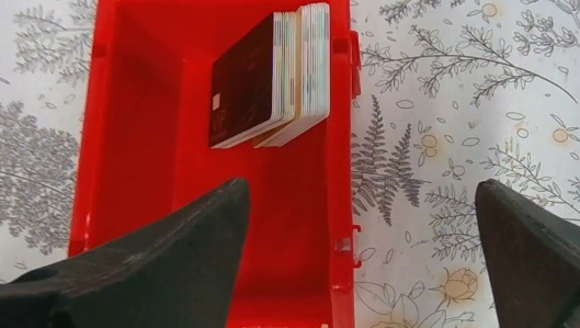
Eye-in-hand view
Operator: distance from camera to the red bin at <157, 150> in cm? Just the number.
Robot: 27.4
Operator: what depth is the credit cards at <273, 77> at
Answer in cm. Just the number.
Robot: 22.3
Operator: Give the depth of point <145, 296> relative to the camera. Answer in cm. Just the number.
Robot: 8.3
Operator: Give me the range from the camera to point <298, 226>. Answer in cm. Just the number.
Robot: 28.0
